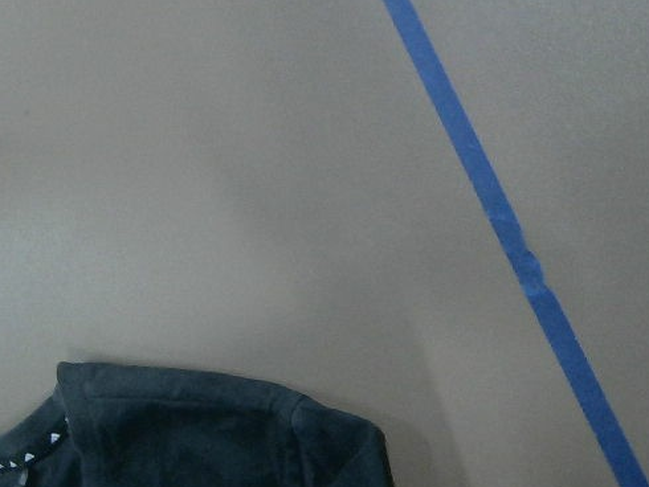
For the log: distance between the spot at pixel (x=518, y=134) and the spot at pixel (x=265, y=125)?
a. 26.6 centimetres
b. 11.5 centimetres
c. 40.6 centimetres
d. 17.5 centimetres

b. 11.5 centimetres

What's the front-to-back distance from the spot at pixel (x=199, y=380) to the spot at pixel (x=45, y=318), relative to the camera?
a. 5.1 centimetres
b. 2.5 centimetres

a. 5.1 centimetres

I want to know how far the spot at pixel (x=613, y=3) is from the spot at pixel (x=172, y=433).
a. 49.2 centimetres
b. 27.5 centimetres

b. 27.5 centimetres

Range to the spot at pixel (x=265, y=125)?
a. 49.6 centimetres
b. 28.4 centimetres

b. 28.4 centimetres

